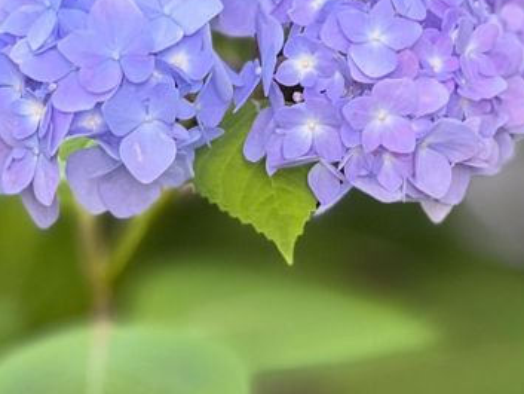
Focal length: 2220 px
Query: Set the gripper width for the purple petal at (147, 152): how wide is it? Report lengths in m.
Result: 0.013
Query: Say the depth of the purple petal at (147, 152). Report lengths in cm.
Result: 49.2
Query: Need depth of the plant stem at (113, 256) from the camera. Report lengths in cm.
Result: 64.7
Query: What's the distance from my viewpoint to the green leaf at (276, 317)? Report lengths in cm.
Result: 72.1
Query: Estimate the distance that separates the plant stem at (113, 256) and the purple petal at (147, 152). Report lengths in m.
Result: 0.161
